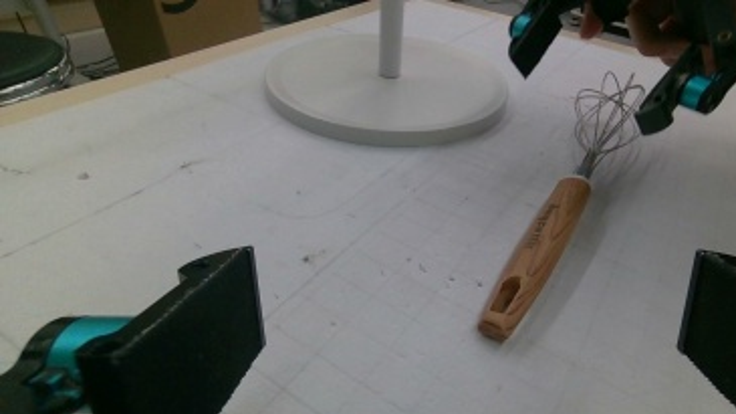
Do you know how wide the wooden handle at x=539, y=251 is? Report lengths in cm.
2.1 centimetres

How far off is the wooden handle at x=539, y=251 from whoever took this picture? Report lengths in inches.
8.6 inches

